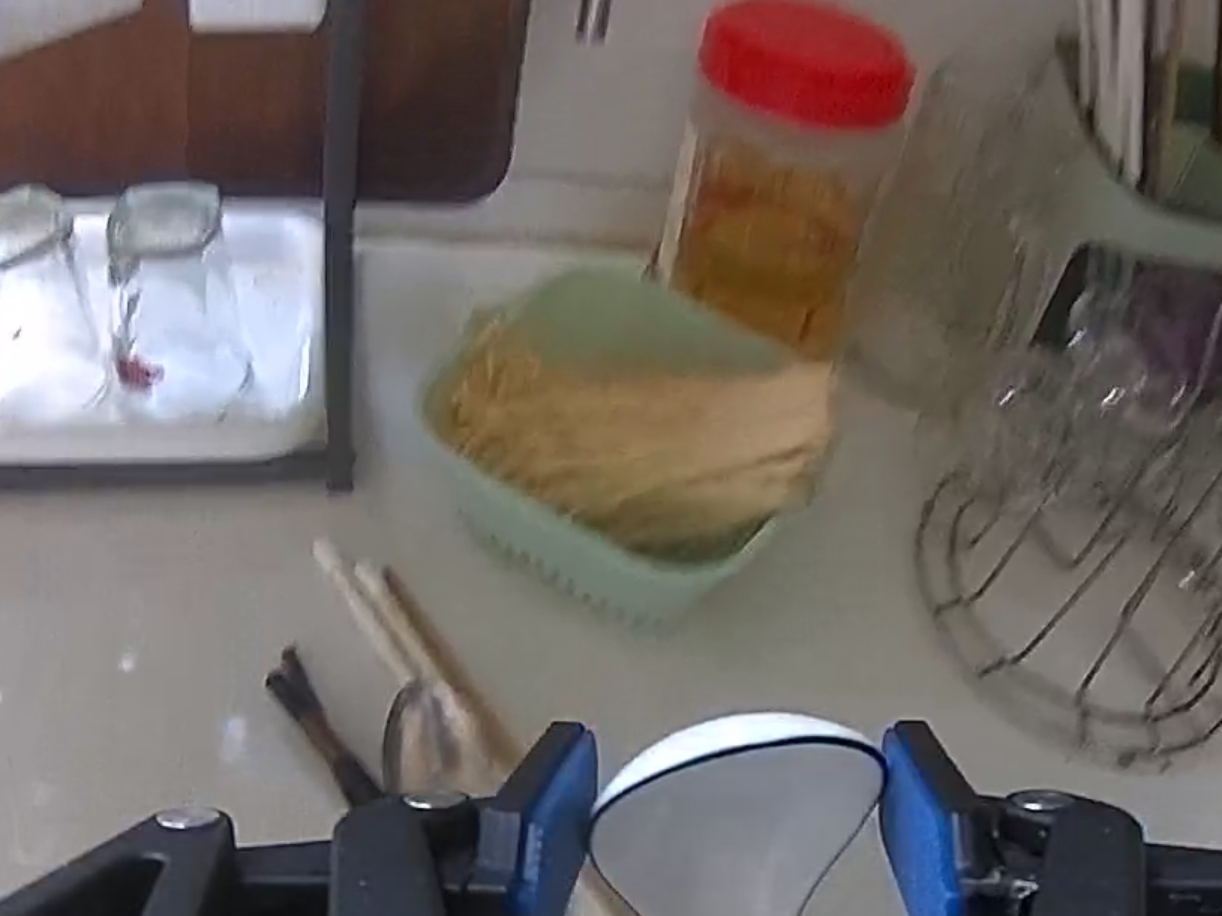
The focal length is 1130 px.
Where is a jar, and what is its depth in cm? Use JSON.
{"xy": [804, 90], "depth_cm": 43.6}
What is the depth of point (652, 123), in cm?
53.7
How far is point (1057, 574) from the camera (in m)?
0.502
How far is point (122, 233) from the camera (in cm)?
38.1
